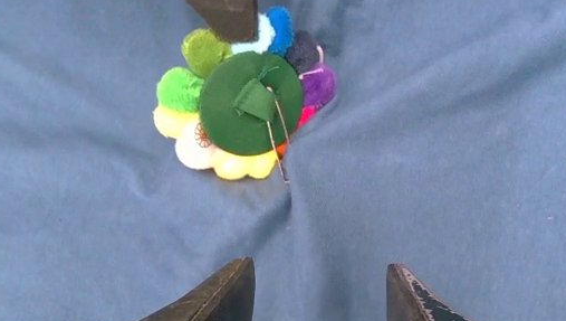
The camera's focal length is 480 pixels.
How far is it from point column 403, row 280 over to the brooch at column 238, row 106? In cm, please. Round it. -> I'd say 10 centimetres.
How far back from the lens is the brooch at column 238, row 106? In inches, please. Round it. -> The brooch at column 238, row 106 sits about 7 inches away.
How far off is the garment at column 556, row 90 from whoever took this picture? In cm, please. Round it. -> The camera is 20 centimetres from the garment at column 556, row 90.
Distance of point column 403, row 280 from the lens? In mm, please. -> Depth: 119 millimetres.
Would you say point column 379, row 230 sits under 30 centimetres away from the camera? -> yes
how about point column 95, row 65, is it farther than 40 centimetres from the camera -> no
